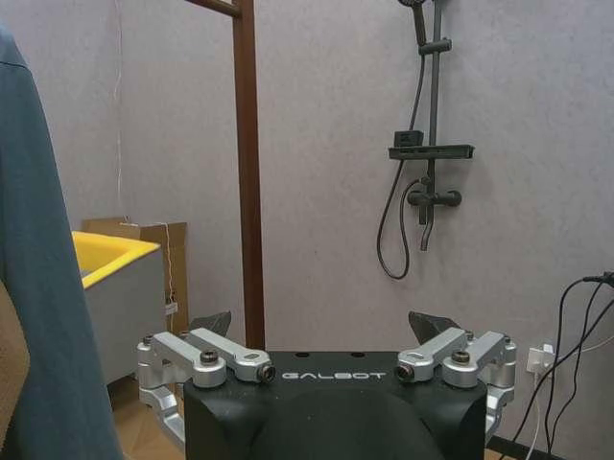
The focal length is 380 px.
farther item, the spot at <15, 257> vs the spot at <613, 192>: spot at <613, 192>
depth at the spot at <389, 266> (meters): 1.54
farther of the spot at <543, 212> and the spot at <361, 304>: spot at <361, 304>
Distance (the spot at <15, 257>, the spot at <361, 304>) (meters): 1.39
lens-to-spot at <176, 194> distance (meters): 2.24
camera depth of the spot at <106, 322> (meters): 1.48
